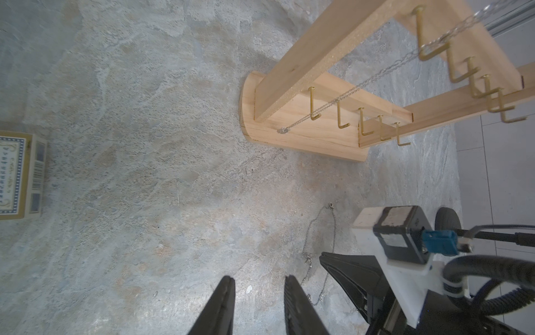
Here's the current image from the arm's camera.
Prompt: The long brass hook near (424, 57) on the left side of the tool?
Response: No

Prompt: would 0.1 m of forward travel leave the gripper short of the long brass hook near (424, 57)
Response: No

